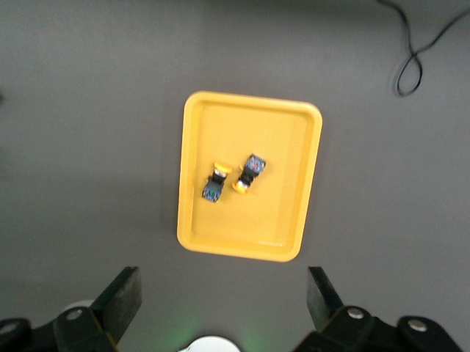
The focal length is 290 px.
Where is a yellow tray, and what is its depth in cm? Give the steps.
Pixel: (282, 147)
Edge pixels: (237, 256), (255, 97)
Size in the image = √((255 − 237)² + (256 − 97)²) = 160 px
Real size ≈ 33.4 cm
Distance from the camera = focal length × real size / size in the image = 290 × 33.4 / 160 = 60.5 cm
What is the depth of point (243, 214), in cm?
62.1
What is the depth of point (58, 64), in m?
0.57
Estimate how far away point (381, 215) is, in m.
0.60
